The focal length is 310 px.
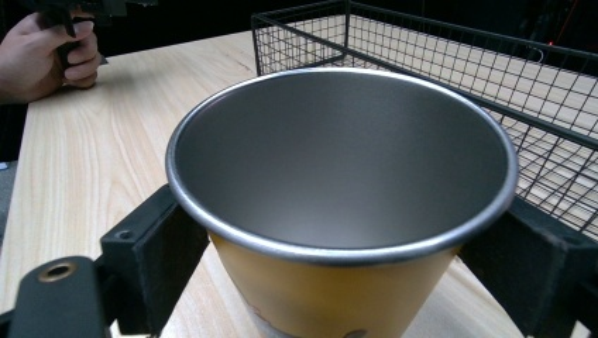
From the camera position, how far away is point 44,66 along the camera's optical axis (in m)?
0.34

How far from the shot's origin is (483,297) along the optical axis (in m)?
0.16

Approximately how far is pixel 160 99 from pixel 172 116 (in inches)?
2.10

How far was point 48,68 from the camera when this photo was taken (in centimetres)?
35.0

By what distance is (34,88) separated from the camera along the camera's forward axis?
14.03 inches

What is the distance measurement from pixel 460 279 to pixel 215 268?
138 millimetres

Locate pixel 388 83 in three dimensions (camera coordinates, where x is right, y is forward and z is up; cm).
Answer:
(2.8, 9.5, 2.7)

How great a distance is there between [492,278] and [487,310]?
0.10 m

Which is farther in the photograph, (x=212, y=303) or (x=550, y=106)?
(x=550, y=106)

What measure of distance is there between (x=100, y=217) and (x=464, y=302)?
23.4 centimetres

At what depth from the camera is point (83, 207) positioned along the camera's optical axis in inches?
8.71

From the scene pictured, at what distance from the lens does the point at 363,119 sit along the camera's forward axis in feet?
0.33

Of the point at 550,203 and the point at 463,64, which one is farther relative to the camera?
the point at 463,64

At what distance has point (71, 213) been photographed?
21.7 cm

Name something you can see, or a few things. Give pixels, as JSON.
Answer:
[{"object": "empty cup", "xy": [339, 148]}]

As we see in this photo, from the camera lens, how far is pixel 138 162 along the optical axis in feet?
0.86

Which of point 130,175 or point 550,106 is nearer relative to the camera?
point 130,175

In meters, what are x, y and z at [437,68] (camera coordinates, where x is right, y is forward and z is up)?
(0.189, 0.415, 0.137)
